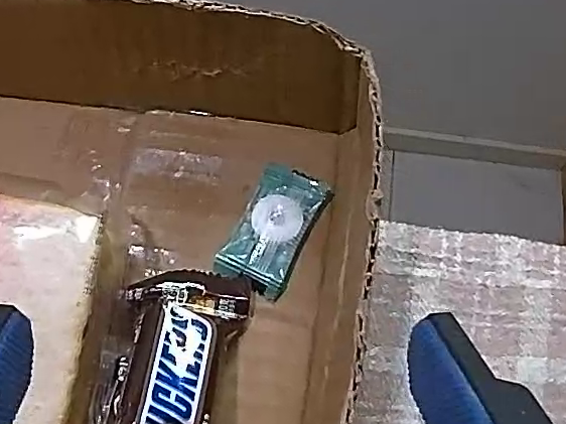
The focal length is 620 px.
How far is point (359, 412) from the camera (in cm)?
19.9
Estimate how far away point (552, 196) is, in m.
0.950
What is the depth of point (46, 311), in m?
0.183
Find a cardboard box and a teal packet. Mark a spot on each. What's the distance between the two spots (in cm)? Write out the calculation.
Cardboard box: at (12, 81), depth: about 25.4 cm
Teal packet: at (287, 203), depth: about 22.2 cm
Offset across the image: about 12.3 cm
Depth offset = 25.4 - 22.2 = 3.2 cm
Distance = sqrt(offset across the image^2 + depth offset^2) = sqrt(12.3^2 + 3.2^2) = 12.7 cm
